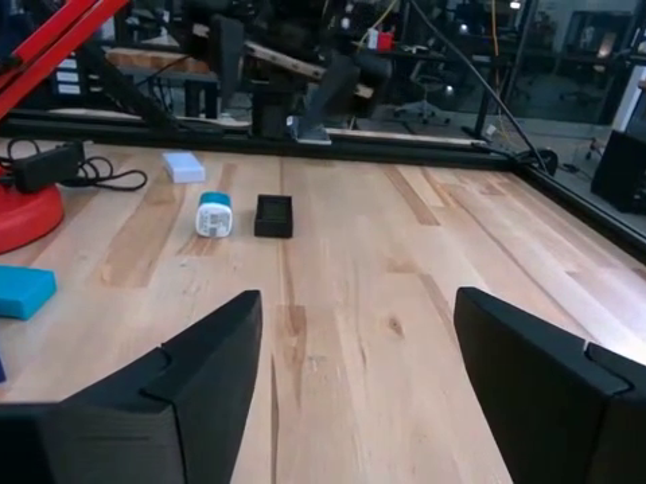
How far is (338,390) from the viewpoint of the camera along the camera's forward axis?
244mm

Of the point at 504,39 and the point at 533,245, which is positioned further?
the point at 504,39

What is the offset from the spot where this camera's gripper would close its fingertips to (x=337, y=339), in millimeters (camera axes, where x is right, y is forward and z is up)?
(-3, 173, -44)

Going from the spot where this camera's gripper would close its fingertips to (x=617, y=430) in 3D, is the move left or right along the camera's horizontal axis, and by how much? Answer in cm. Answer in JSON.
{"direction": "right", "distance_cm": 2.6}

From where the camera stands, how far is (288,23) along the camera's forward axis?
1.245 feet

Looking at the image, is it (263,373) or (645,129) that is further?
(645,129)

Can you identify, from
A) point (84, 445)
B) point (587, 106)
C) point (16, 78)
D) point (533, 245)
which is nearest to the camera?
point (84, 445)

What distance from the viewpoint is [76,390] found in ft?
0.742

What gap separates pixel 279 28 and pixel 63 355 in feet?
0.991

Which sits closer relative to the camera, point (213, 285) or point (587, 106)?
point (213, 285)

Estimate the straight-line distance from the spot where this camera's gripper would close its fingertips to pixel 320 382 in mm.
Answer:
152

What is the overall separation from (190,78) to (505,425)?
159.4 cm

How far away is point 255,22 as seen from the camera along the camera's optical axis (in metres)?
0.379

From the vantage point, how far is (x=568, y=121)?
12.683 ft

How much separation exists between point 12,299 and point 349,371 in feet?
0.669

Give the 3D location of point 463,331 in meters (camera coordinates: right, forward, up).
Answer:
(0.032, 0.101, -0.021)

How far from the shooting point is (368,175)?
571 millimetres

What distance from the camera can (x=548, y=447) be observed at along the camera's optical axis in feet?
0.232

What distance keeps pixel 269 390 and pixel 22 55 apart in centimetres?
29.0

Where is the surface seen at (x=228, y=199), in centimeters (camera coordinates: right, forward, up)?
(-8.4, 39.1, 3.8)

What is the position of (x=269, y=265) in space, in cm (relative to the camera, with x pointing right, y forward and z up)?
(-4.2, 35.3, -1.9)

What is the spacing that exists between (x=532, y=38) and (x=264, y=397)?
4420 mm

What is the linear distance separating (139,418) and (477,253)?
393 mm

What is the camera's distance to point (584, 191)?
3092 millimetres

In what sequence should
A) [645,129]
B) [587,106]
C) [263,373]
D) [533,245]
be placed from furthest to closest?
[587,106], [645,129], [533,245], [263,373]

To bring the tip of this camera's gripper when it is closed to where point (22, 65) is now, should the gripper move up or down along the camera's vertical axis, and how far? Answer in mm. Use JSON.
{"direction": "up", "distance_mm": 144}

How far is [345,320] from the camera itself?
0.300 m
